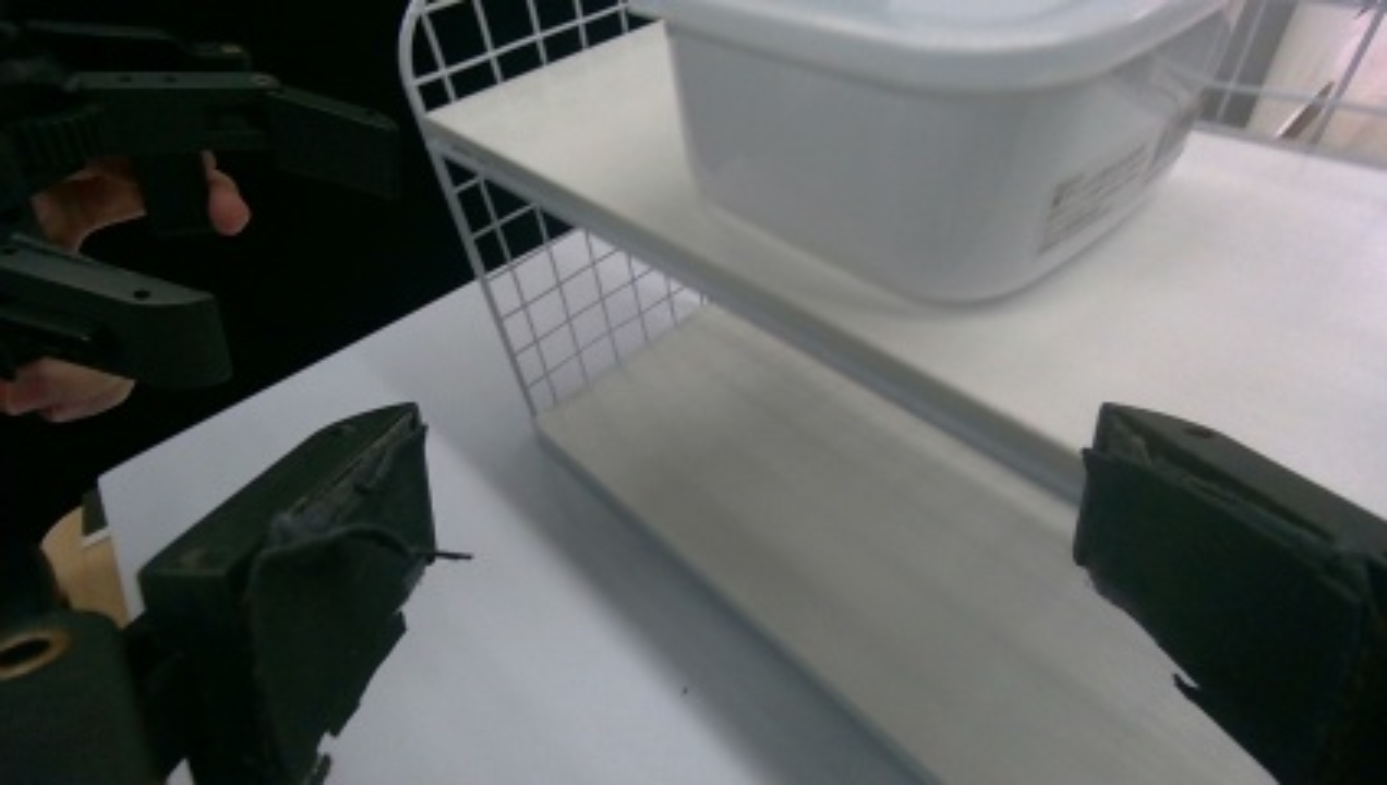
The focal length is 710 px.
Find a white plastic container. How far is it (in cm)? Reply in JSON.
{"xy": [937, 139], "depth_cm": 13.8}
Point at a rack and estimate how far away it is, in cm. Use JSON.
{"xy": [835, 433], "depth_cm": 39.5}
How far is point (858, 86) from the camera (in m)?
0.144
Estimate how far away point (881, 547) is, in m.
0.339
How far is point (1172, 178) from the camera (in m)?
0.203
